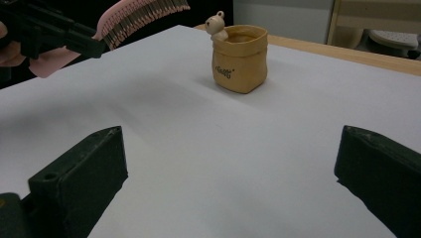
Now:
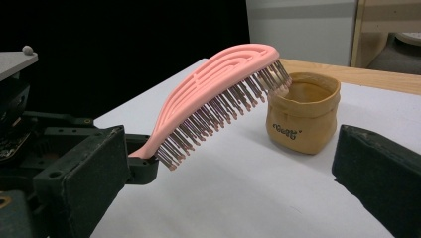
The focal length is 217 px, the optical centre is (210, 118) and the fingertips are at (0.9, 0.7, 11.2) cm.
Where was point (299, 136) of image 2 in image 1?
[233, 75]
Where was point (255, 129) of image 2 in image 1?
[206, 77]
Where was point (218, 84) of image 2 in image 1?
out of view
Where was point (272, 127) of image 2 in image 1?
[215, 70]
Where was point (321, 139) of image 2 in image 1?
[251, 79]
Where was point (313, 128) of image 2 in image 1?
[243, 67]
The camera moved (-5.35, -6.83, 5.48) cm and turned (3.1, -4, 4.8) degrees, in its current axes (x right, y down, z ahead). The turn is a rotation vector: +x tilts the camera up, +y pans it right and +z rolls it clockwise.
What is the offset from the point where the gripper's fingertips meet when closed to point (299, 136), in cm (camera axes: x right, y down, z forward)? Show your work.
Match in image 1: (233, 75)
Lens distortion: small
Corrected for the turn = (233, 75) rotated by (-3.1, 4, -4.8) degrees = (245, 84)
Disparity in x = 245 − 299 = -54 px
Pixels from centre = 245 − 210 = 35 px
Depth = (focal length × move right − pixels from centre × move ahead) / disparity = (217 × (-5.35) − 35 × 5.48) / (-54) = (-1160.95 − 191.8) / (-54) = -1352.75 / (-54) = 25.1 cm
Right of the camera = (x − centre x) × depth / focal length = (299 − 210) × 25.1 / 217 = 10.3 cm
Down from the camera = (y − centre y) × depth / focal length = (136 − 118) × 25.1 / 217 = 2.1 cm
From the fingertips = (right, down, depth) − fingertips = (10.3, 2.1, 25.1) − (0.9, 0.7, 11.2) = (9.4, 1.4, 13.9) cm
Between the fingers? no
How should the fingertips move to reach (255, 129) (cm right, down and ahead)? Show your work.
Match in image 1: (206, 77)
Lens distortion: small
Corrected for the turn = (206, 77) rotated by (-3.1, 4, -4.8) degrees = (218, 89)
Disparity in y = 89 − 129 = -40 px
Pixels from centre = 89 − 118 = -29 px
Depth = (focal length × move down − pixels from centre × move ahead) / disparity = (217 × (-6.83) − (-29) × 5.48) / (-40) = (-1482.11 − (-158.92)) / (-40) = -1323.19 / (-40) = 33.1 cm
Right of the camera ≈ 7.0 cm
Down from the camera ≈ 1.6 cm
From the fingertips = (right, down, depth) − fingertips = (7.0, 1.6, 33.1) − (0.9, 0.7, 11.2) = (6.1, 0.9, 21.9) cm
Between the fingers? no
